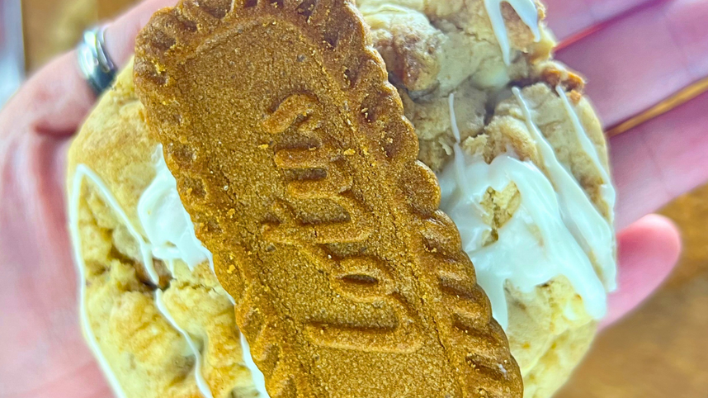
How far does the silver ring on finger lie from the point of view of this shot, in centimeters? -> 17.5 cm.
